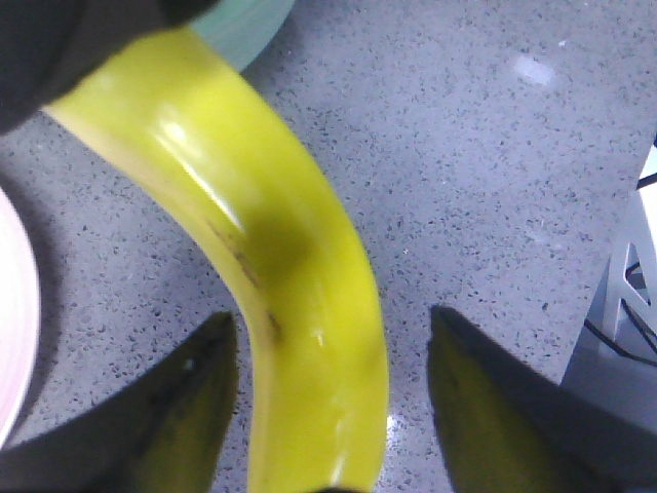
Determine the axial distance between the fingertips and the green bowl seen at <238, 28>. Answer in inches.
4.2 in.
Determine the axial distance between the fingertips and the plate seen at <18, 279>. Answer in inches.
3.9 in.
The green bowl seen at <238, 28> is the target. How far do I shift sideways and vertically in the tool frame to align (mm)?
Left: 32 mm; up: 74 mm.
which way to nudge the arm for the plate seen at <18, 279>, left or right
Left.
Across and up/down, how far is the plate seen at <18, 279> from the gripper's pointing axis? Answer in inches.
Left: 5.1 in; down: 1.0 in.
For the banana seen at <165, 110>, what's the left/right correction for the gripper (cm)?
Left: 2.7 cm.
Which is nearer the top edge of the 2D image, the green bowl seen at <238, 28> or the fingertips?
The green bowl seen at <238, 28>.
